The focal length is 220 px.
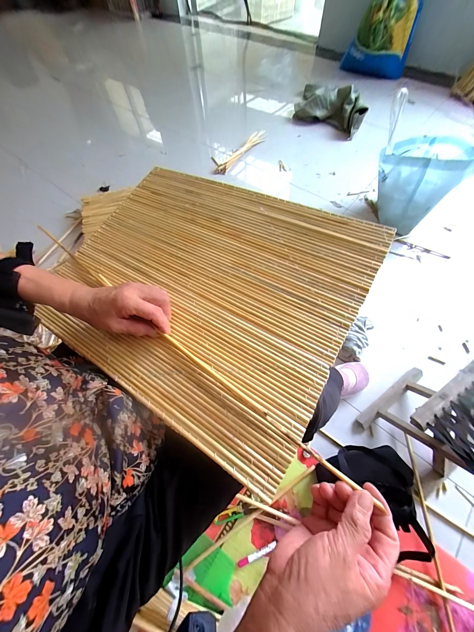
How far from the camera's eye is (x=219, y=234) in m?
0.42

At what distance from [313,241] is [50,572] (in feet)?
1.50

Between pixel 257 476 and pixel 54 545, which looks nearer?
pixel 54 545

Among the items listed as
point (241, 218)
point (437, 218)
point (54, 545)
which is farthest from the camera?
point (437, 218)

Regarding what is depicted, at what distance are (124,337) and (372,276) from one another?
39.7 centimetres

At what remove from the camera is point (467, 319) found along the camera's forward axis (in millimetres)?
827

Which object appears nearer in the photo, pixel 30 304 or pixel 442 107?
pixel 30 304

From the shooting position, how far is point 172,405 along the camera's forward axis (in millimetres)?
311

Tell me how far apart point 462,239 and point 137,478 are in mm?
1455

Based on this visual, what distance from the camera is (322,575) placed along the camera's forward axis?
0.601ft

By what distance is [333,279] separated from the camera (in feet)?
1.12

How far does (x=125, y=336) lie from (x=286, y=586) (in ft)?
1.13

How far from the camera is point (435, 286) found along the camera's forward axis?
903 millimetres

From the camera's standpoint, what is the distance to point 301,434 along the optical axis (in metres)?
0.27

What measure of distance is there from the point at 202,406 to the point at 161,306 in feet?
0.50

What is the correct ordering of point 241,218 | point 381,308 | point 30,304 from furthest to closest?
point 381,308 > point 241,218 > point 30,304

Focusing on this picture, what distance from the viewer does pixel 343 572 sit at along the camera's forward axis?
0.18m

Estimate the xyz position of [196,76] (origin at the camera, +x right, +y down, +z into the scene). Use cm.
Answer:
(-30.4, -180.0, 168.2)

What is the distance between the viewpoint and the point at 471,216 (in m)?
1.03

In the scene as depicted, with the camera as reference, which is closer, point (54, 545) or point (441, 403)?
point (54, 545)

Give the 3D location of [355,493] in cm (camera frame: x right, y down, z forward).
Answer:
(12.0, 18.0, 22.7)

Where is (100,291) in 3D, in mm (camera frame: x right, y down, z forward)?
(-193, -34, 317)

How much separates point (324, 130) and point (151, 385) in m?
1.78
